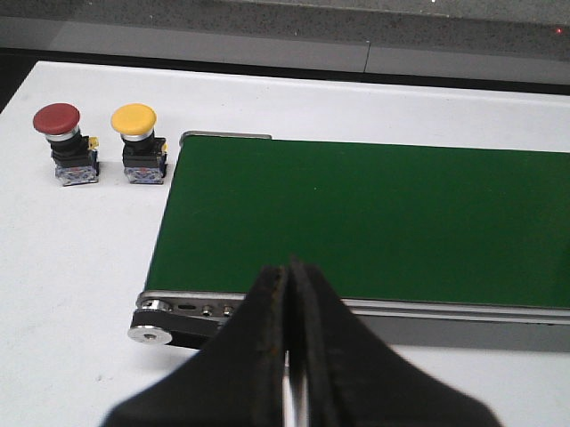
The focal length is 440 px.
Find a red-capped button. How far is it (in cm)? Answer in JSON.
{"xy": [56, 119], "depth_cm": 37.6}
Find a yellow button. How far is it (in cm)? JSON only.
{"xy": [134, 119], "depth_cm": 38.3}
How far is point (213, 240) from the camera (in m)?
0.316
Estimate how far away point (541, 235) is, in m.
0.331
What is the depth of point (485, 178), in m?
0.366
